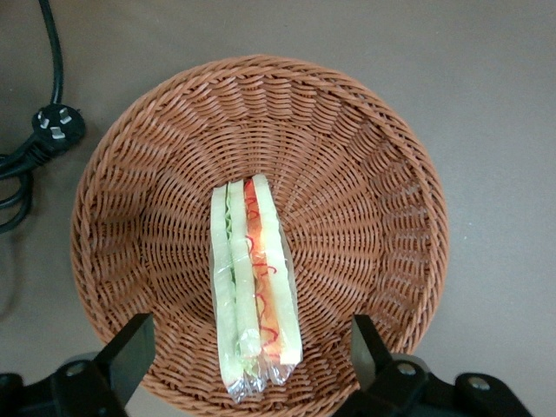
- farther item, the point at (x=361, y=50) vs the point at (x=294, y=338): the point at (x=361, y=50)
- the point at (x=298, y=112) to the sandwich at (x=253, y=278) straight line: 14 cm
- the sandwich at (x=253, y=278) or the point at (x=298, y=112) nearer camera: the sandwich at (x=253, y=278)
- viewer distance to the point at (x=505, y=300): 33 cm
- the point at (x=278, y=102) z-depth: 27 cm
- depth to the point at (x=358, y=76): 30 cm
